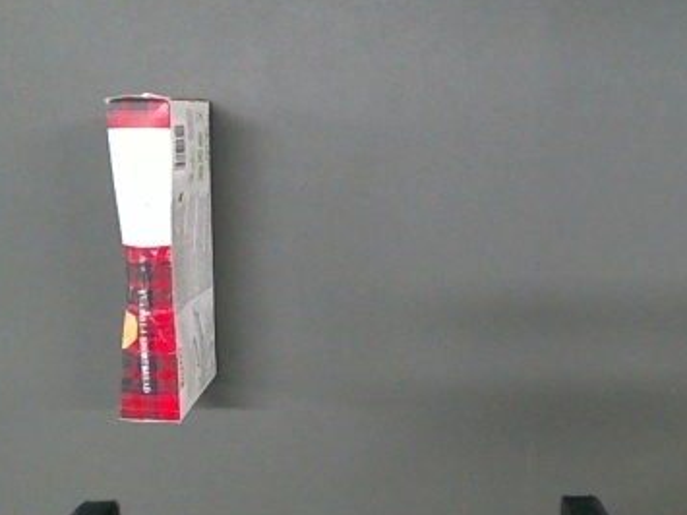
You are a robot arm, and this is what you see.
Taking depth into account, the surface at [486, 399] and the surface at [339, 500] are 0.139 metres apart.
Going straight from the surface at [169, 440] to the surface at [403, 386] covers 0.185 metres.
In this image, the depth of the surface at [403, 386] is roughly 0.563 metres.
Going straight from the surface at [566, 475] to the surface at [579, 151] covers 0.250 metres.
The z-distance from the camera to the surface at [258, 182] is 0.542 metres.
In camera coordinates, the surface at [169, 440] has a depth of 0.582 metres.
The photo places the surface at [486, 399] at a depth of 0.562 metres.
